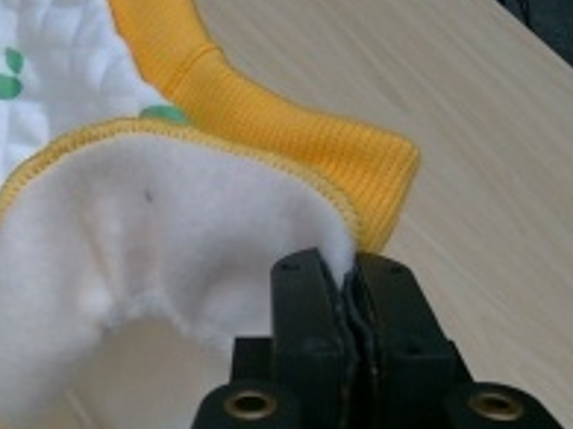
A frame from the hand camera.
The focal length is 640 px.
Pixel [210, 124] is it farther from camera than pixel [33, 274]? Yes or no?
yes

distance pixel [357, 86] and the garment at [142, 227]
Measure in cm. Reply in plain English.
It comes to 26.5cm.

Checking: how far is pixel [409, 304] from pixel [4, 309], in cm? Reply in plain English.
I get 6.7cm.

